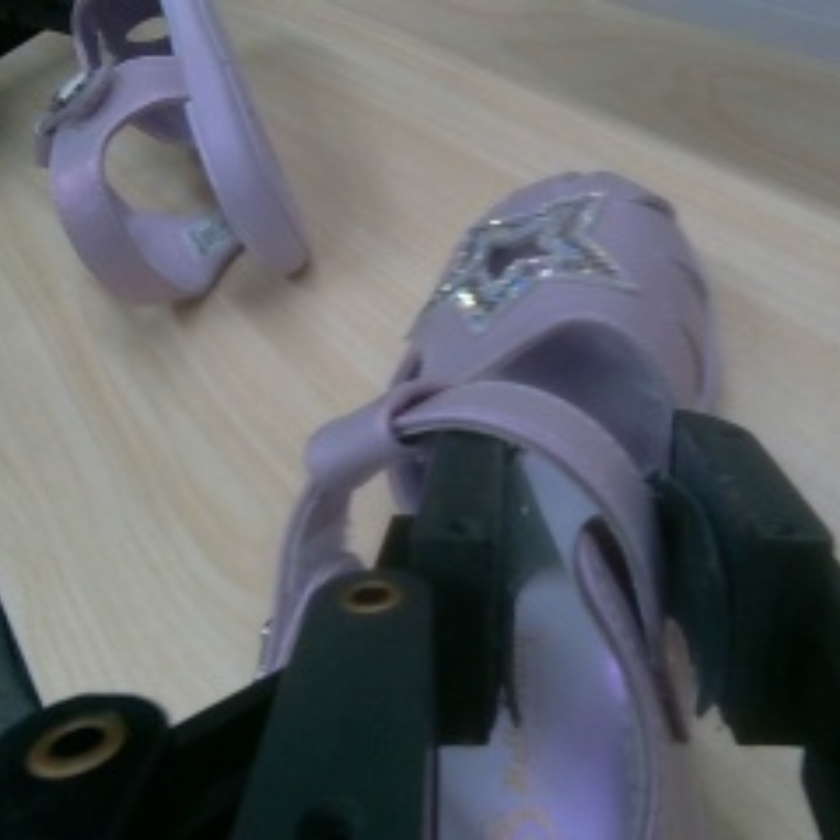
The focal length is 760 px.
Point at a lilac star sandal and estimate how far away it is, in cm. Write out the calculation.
Position in the image: (159, 85)
Opposite edges: (52, 186), (253, 112)
Apparent size = sqrt((253 - 52)**2 + (186 - 112)**2) = 214 px
Physical size ~ 5.8 cm
Distance from the camera = focal length * physical size / apparent size = 760 * 5.8 / 214 = 20.6 cm
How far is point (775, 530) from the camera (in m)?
0.075
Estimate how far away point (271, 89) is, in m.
0.318
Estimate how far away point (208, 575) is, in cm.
18.9
